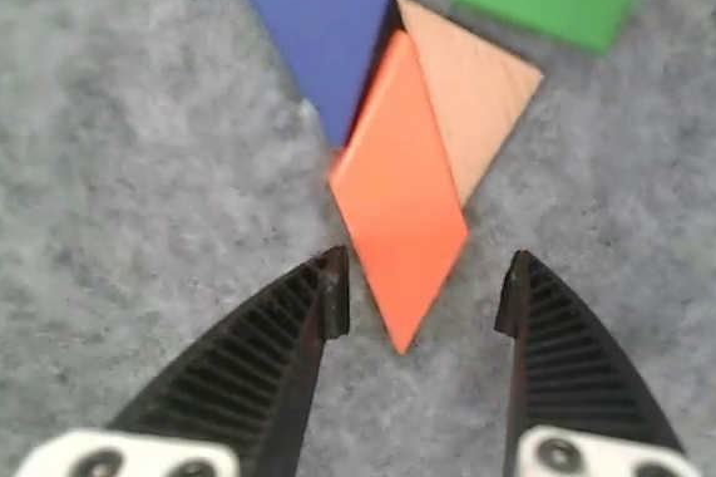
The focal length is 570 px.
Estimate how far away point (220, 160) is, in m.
0.128
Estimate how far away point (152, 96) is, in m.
0.121
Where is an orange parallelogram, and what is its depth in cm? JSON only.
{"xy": [398, 207], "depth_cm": 13.2}
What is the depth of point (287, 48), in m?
0.115
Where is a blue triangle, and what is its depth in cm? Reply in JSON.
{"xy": [312, 0], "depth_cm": 11.3}
